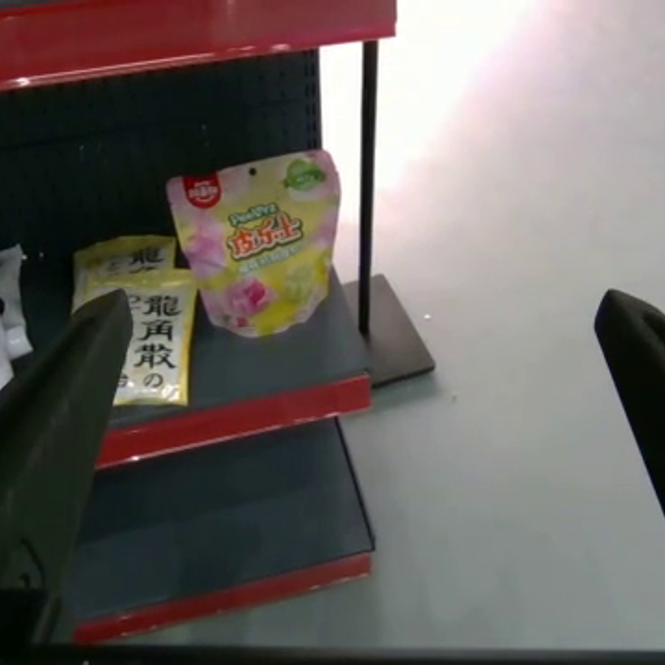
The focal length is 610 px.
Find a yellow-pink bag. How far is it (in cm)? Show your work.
Location: (253, 241)
Opposite edges: (189, 263), (334, 232)
Apparent size = √((334 − 189)² + (263 − 232)²) = 148 px
Actual size ≈ 15.9 cm
Distance from the camera = focal length × actual size ÷ apparent size = 610 × 15.9 ÷ 148 = 65.5 cm
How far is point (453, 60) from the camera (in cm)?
202.4
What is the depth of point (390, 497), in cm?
110.0
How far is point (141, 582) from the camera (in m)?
0.940
